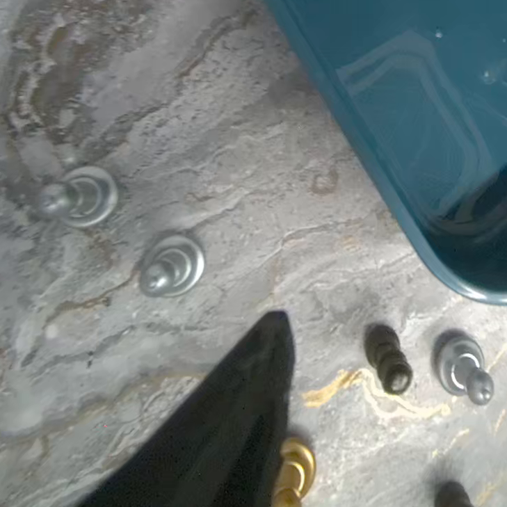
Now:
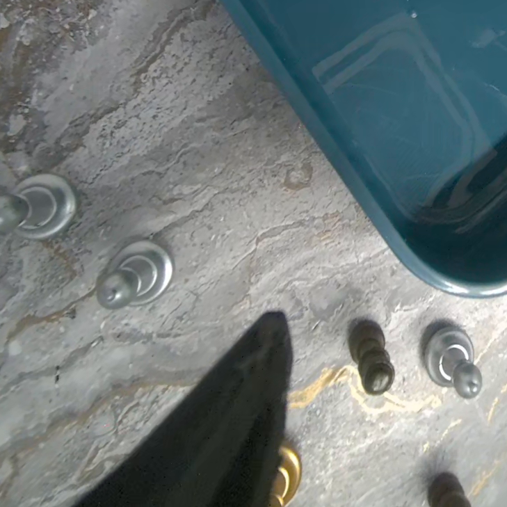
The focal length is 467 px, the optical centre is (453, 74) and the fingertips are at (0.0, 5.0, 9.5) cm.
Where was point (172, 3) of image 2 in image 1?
[215, 12]
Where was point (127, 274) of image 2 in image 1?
[167, 265]
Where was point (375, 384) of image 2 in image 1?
[395, 384]
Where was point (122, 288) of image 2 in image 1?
[163, 277]
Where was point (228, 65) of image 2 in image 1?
[264, 72]
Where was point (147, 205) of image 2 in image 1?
[182, 201]
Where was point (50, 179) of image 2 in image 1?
[95, 171]
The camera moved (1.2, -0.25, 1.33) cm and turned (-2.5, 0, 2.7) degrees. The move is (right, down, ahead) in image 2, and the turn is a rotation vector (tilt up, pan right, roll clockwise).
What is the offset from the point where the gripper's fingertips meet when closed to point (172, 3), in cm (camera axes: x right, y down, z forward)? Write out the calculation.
Match in image 1: (215, 12)
Lens distortion: small
With the camera's turn undone = (215, 12) rotated by (2.5, 0, -2.7) degrees = (210, 3)
Shift in x = 210 - 172 = 38 px
Pixels from centre = 210 - 453 = -243 px
Depth = (focal length * move right - pixels from centre * move ahead) / shift = (467 * 1.2 - (-243) * 1.33) / 38 = (560.4 - (-323.19)) / 38 = 883.59 / 38 = 23.3 cm
Right of the camera ≈ -14.1 cm
Down from the camera ≈ -3.3 cm
From the fingertips = (right, down, depth) - fingertips = (-14.1, -3.3, 23.3) - (0.0, 5.0, 9.5) = (-14.1, -8.3, 13.8) cm
Between the fingers? no
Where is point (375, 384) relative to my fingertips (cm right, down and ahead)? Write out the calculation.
Match in image 1: (395, 384)
Lens distortion: small
With the camera's turn undone = (395, 384) rotated by (2.5, 0, -2.7) degrees = (410, 358)
Shift in x = 410 - 375 = 35 px
Pixels from centre = 410 - 453 = -43 px
Depth = (focal length * move right - pixels from centre * move ahead) / shift = (467 * 1.2 - (-43) * 1.33) / 35 = (560.4 - (-57.19)) / 35 = 617.59 / 35 = 17.6 cm
Right of the camera ≈ -2.9 cm
Down from the camera ≈ 11.0 cm
From the fingertips = (right, down, depth) - fingertips = (-2.9, 11.0, 17.6) - (0.0, 5.0, 9.5) = (-2.9, 6.0, 8.1) cm
Between the fingers? no
